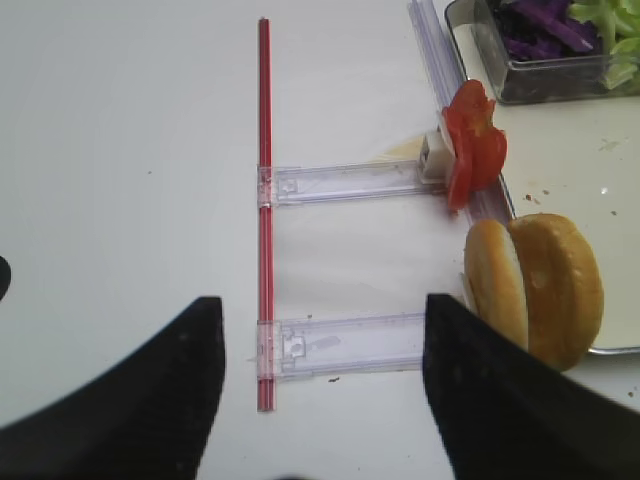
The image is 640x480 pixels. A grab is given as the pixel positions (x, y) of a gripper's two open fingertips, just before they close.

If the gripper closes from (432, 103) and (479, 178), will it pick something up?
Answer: No

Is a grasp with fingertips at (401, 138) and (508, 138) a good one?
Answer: Yes

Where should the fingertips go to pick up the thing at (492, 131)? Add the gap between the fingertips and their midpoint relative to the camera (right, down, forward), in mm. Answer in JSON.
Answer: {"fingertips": [[423, 125], [510, 188]], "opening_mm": 86, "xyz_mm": [111, -47, 382]}

